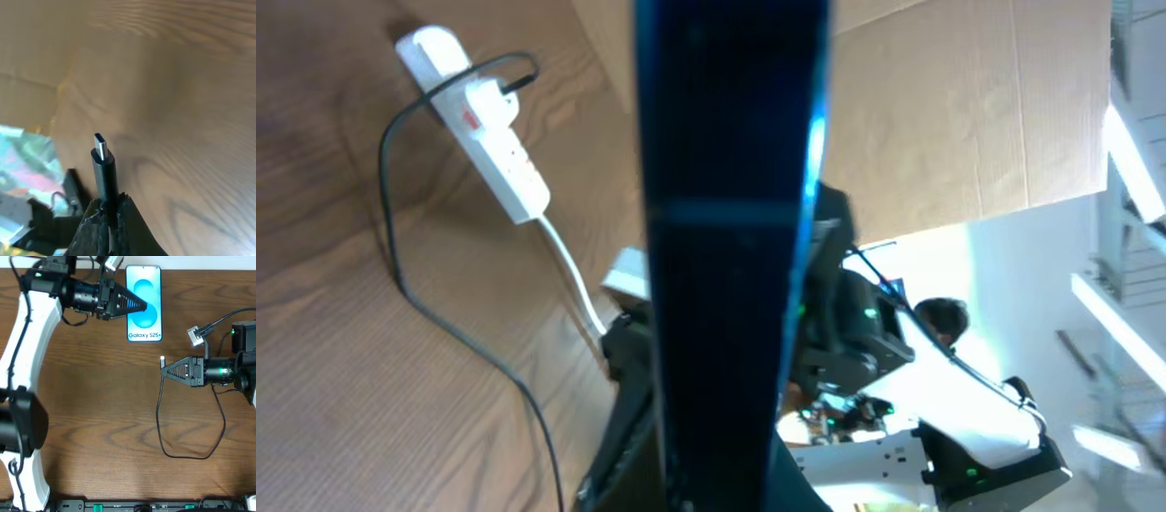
### between point (251,102) and the charger seen at (106,174) which is further from camera
point (251,102)

### Next, the distance between the charger seen at (106,174) and point (30,179). Answer in cm. Number only.
105.2

### Taking 160 cm as the threshold, is point (97,11) beyond it from the camera?
Nope.

### Depth of point (35,44) from the viewer, in cm? Number only.
83.5

### Going by depth from the camera, is point (201,134) the nearer one relative to point (30,179)?
Yep.

### Give me the depth of point (37,205). Answer in cm. Number only.
44.5

### 140 cm: is point (52,37) farther than that from the camera?
Nope.

